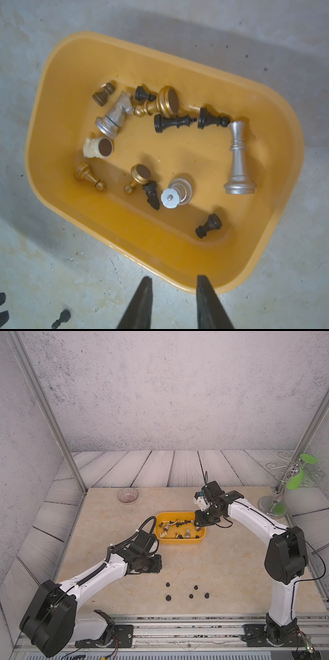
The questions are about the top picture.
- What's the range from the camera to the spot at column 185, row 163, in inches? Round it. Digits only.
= 8
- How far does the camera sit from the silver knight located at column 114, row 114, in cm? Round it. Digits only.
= 22
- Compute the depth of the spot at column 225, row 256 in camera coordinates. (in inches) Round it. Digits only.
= 7
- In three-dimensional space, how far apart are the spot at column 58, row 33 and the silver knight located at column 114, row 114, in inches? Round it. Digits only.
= 6
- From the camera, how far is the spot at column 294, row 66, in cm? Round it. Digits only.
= 18
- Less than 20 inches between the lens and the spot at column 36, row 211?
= Yes.
